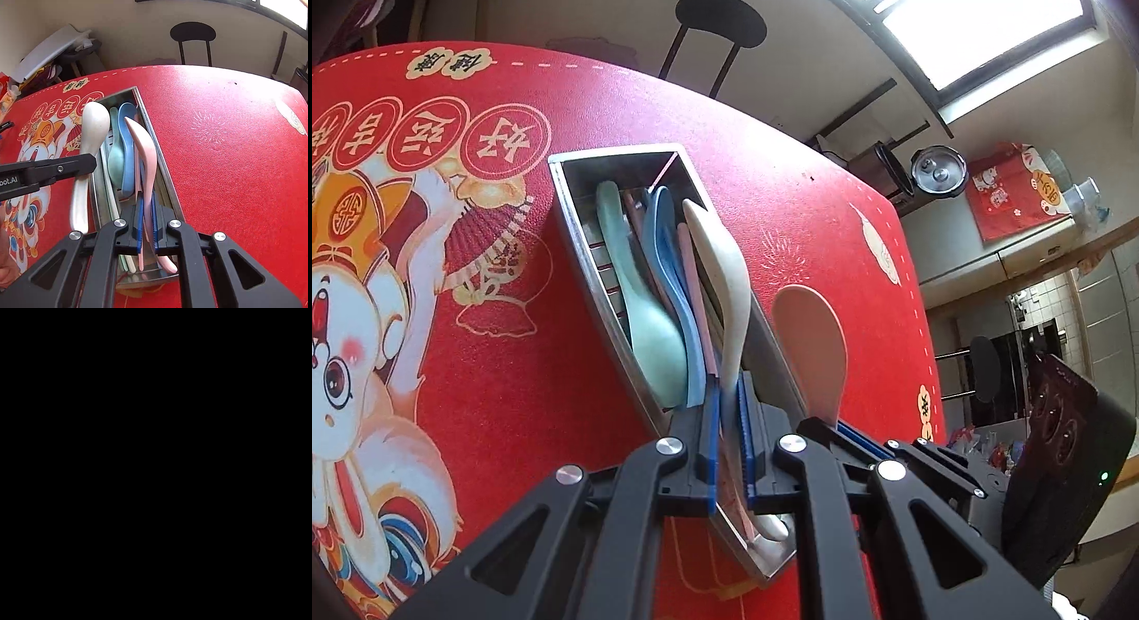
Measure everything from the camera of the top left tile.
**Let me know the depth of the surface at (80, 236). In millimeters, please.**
61 mm.

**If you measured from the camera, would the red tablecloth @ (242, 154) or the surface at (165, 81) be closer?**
The red tablecloth @ (242, 154).

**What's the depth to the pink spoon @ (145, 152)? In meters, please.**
0.11 m.

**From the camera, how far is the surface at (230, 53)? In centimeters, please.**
78 cm.

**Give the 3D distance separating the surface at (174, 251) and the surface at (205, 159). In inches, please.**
6 in.

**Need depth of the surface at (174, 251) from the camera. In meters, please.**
0.07 m.

